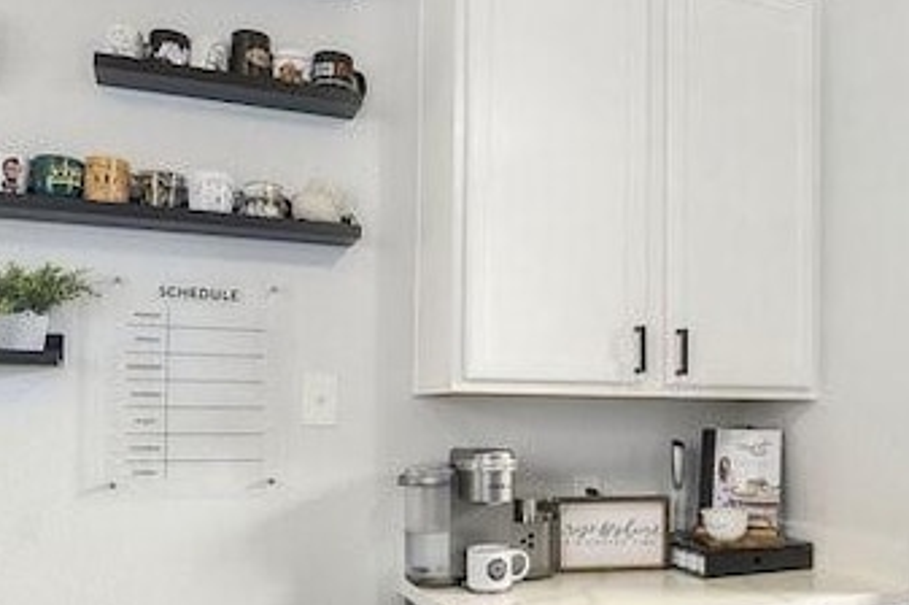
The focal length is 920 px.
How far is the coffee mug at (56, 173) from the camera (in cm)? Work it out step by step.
Endpoints: (27, 176), (84, 175)
Real span ≈ 11.9 cm
Apparent span = √((84 - 27)² + (176 - 175)²) = 57 px
Depth = focal length × real span / apparent span = 920 × 11.9 / 57 = 192.1 cm
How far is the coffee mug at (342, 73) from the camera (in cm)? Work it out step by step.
Endpoints: (310, 65), (366, 80)
Real span ≈ 13.7 cm
Apparent span = √((366 - 310)² + (80 - 65)²) = 58 px
Depth = focal length × real span / apparent span = 920 × 13.7 / 58 = 217.3 cm
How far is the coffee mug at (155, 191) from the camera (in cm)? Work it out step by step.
Endpoints: (131, 188), (188, 188)
Real span ≈ 12.4 cm
Apparent span = 188 - 131 = 57 px
Depth = focal length × real span / apparent span = 920 × 12.4 / 57 = 200.1 cm
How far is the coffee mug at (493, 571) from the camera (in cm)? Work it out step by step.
Endpoints: (465, 567), (530, 567)
Real span ≈ 15.1 cm
Apparent span = 530 - 465 = 65 px
Depth = focal length × real span / apparent span = 920 × 15.1 / 65 = 213.7 cm
